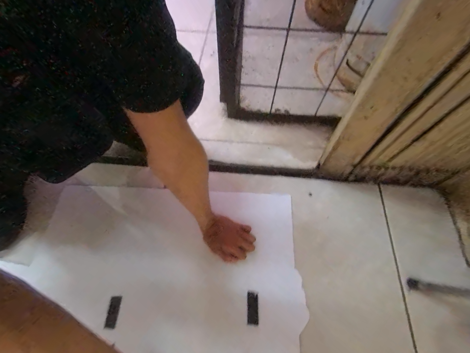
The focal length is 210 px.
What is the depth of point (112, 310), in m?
0.444
